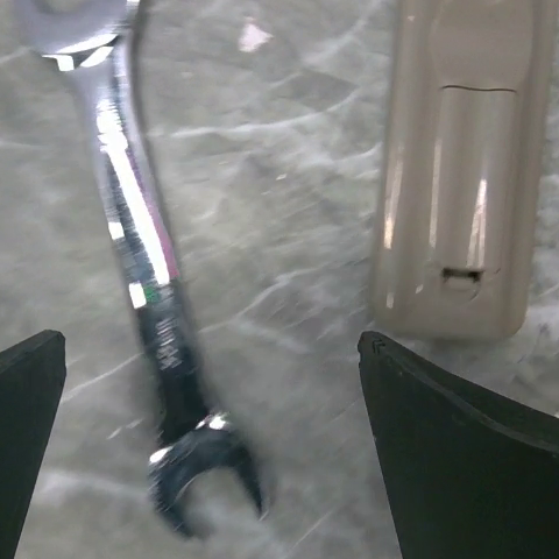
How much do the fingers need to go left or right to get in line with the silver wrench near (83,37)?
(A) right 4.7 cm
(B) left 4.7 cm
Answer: B
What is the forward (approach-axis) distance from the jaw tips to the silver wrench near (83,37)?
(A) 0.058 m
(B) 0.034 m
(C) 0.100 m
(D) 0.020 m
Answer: C
